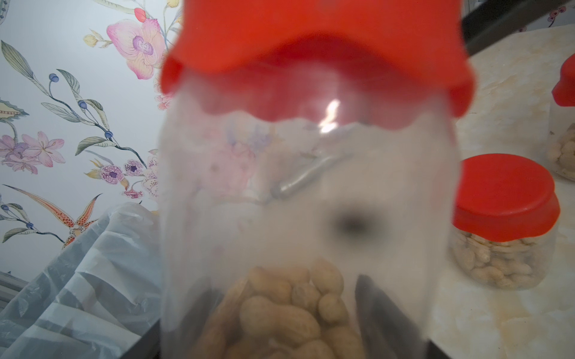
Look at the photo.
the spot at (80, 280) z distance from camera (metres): 0.166
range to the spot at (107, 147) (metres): 0.393
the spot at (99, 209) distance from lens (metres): 0.422
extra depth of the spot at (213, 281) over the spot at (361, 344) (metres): 0.150
